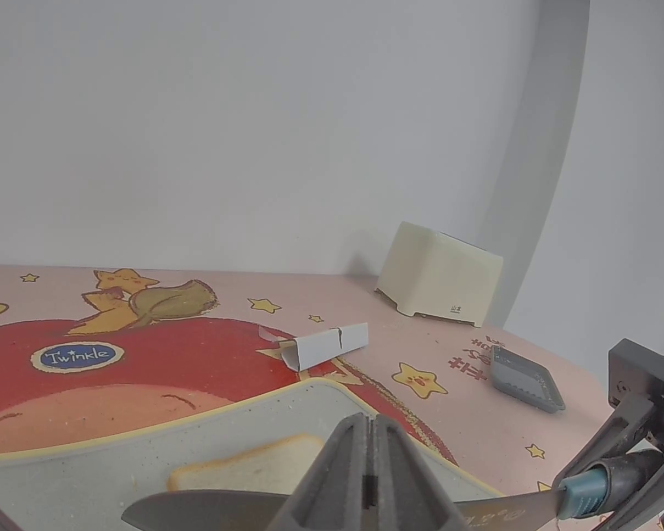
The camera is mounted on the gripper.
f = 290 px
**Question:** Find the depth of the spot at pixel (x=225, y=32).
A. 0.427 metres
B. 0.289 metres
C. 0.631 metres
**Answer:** B.

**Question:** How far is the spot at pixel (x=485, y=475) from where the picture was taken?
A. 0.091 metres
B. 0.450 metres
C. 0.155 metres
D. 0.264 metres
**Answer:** C.

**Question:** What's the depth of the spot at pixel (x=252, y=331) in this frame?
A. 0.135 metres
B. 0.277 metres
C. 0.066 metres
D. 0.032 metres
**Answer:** B.

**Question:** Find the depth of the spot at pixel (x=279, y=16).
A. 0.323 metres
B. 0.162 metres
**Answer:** A.

